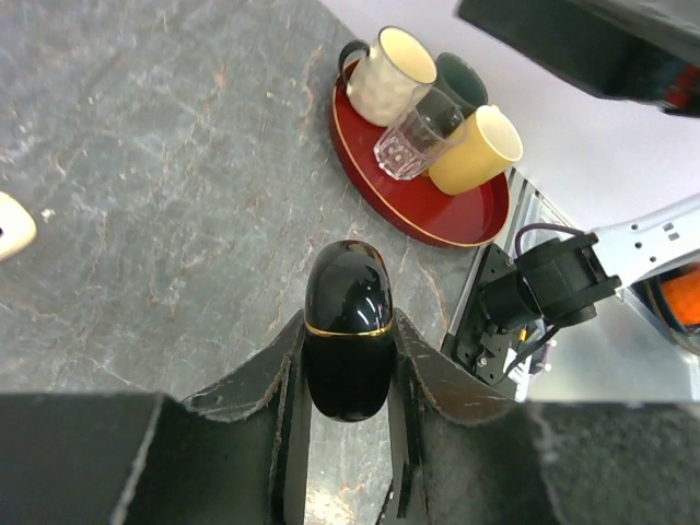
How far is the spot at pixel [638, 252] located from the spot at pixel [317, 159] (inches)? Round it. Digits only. 13
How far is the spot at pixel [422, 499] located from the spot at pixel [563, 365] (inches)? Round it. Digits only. 23
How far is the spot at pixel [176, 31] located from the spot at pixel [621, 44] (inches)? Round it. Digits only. 17
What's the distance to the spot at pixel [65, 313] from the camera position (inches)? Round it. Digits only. 12
